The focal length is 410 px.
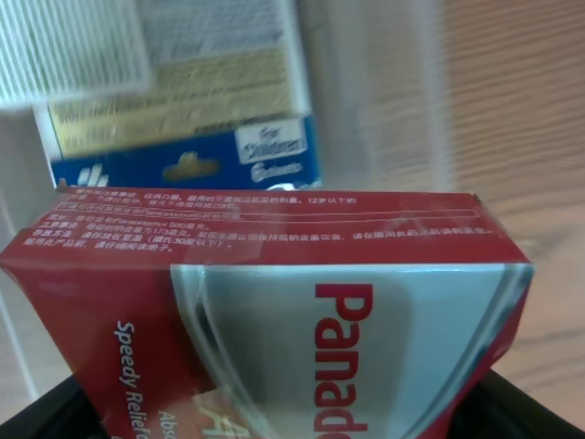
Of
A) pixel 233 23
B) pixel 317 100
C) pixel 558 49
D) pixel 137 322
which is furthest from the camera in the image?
pixel 558 49

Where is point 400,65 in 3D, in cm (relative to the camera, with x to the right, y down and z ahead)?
(5.1, -7.4, 19.8)

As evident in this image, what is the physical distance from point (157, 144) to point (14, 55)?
52mm

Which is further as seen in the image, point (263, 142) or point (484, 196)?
point (484, 196)

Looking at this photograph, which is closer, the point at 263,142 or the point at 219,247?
the point at 219,247

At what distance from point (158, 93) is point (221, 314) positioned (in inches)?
4.46

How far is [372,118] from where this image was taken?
20.0 centimetres

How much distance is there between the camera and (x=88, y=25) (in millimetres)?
114

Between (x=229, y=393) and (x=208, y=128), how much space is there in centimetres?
11.0

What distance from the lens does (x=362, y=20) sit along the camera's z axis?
7.51 inches

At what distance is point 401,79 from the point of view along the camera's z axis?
200mm

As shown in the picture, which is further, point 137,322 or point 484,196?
point 484,196

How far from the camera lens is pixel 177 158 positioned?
15.3 centimetres

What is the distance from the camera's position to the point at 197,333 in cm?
6.1

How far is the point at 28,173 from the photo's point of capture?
0.558ft

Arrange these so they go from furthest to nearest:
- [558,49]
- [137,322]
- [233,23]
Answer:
[558,49] > [233,23] > [137,322]

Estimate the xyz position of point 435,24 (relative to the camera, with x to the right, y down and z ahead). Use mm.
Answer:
(68, -93, 198)

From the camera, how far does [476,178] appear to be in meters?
0.218

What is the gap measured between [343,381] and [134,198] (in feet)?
0.160

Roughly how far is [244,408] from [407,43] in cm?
18.4

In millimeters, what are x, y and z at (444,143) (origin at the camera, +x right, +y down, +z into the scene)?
(76, -38, 210)

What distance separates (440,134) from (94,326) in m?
0.191

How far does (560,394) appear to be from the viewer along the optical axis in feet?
0.842
